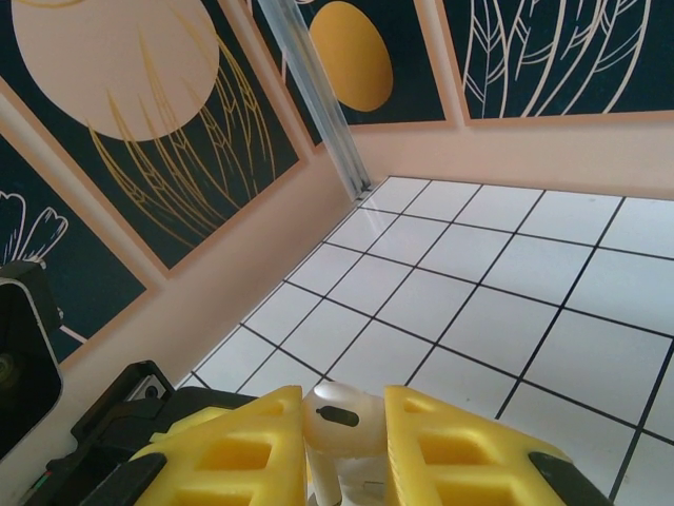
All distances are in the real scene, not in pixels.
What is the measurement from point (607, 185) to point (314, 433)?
0.597 m

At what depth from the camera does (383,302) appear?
567 millimetres

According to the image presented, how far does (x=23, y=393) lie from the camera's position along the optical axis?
0.108m

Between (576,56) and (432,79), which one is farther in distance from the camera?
(432,79)

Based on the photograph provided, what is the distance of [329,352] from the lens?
0.537m

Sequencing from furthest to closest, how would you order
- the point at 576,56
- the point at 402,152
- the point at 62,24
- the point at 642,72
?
the point at 402,152, the point at 62,24, the point at 576,56, the point at 642,72

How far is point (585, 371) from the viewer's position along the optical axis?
0.388 m

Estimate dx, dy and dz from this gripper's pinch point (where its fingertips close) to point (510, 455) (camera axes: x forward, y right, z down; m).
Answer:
(-0.032, 0.024, -0.005)

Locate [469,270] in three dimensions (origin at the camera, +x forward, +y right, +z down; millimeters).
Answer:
(545, 174, 17)

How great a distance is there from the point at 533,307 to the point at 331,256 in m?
0.332

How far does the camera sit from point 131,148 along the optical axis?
0.582 metres

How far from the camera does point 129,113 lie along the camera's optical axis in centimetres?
57.2

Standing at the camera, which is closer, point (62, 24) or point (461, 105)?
point (62, 24)

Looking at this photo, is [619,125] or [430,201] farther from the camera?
[430,201]

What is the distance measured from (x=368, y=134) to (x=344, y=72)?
0.120 metres

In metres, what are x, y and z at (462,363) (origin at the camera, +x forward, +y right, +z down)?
(0.447, 0.136, 0.114)

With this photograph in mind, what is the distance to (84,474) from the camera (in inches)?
4.59

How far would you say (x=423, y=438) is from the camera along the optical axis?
0.226ft

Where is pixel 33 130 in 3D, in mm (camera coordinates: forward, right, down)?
(503, -371, -155)

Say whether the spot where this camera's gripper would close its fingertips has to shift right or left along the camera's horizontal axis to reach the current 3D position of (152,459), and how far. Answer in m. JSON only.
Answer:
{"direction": "left", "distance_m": 0.030}

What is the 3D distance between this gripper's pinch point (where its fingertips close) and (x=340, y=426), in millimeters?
8

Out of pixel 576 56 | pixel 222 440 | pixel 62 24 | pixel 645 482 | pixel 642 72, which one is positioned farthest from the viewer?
pixel 62 24

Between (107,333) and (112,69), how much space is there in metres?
0.367

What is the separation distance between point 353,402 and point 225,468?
0.092 feet

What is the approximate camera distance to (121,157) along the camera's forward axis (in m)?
0.575

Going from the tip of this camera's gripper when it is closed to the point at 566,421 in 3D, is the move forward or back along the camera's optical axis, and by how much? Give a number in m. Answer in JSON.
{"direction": "forward", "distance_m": 0.270}

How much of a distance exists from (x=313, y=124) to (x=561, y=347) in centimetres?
57.2
